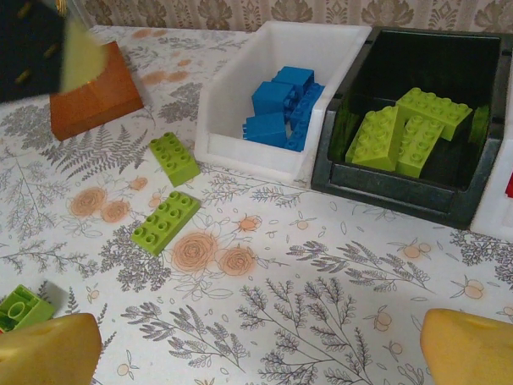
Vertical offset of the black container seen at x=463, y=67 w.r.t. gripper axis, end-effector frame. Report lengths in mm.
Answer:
A correction of 57 mm up.
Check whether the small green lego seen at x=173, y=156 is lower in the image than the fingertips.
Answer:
Nope.
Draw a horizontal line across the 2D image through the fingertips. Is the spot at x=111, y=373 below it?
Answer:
Yep.
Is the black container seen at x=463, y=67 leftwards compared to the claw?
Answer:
nope
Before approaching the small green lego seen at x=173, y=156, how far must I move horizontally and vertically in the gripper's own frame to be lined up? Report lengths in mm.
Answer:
The in-plane displacement from the gripper axis to the small green lego seen at x=173, y=156 amounts to 85 mm left and 31 mm down.
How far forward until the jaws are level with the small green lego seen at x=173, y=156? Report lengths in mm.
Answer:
265 mm from the fingertips.
